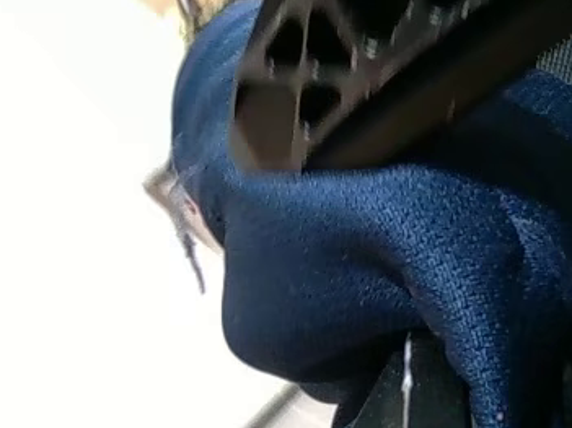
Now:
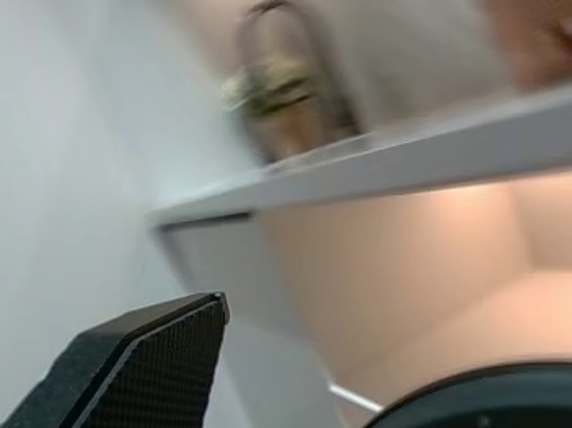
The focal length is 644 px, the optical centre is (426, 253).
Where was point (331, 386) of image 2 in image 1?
hidden
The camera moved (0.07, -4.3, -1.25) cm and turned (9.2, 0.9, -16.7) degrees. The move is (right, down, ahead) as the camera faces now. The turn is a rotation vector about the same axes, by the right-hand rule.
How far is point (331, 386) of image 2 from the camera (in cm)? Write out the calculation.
Match in image 1: hidden, so can't triangulate
Depth by eye: about 100.6 cm
